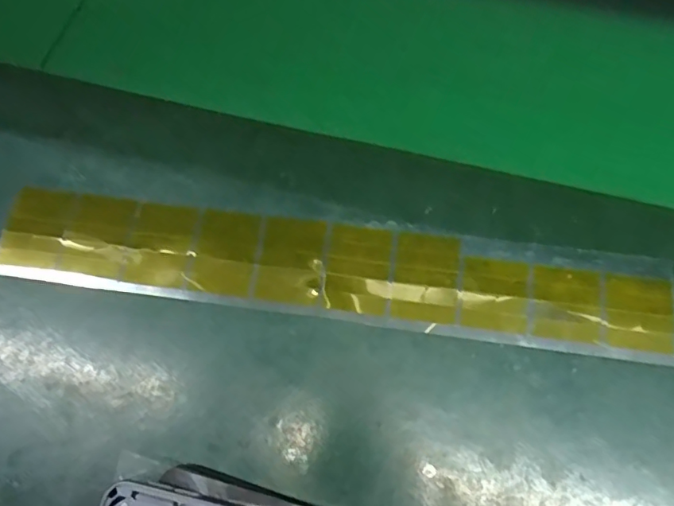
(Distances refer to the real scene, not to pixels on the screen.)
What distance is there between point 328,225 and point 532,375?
0.12 metres

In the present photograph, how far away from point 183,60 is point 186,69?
1.17 inches

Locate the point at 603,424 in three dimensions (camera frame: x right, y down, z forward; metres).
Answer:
(0.113, 0.072, 0.216)

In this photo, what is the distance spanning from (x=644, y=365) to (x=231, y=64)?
1.04m

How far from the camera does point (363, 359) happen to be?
0.23 meters

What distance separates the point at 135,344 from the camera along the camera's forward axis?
0.757 feet

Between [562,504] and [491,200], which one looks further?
[491,200]

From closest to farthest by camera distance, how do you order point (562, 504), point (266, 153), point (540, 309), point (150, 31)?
1. point (562, 504)
2. point (540, 309)
3. point (266, 153)
4. point (150, 31)

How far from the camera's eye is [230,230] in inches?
9.70

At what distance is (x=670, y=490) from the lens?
0.681 feet

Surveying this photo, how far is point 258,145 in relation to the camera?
262 mm

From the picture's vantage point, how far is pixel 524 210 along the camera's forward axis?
25.0 centimetres

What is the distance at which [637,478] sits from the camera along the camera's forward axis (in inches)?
8.23

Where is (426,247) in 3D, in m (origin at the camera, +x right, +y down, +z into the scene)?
(0.043, -0.003, 0.243)

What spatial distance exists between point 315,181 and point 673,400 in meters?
0.19

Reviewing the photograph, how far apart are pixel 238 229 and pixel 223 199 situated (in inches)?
0.82

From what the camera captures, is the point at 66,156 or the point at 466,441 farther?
the point at 66,156

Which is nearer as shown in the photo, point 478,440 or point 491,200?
point 478,440

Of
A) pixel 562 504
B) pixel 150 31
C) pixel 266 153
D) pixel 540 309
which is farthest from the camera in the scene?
pixel 150 31

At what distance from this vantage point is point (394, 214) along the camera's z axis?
250 millimetres

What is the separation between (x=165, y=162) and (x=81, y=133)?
49 millimetres

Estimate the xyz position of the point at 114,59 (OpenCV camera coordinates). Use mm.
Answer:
(-334, -291, 762)

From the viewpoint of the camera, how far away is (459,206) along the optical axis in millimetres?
252
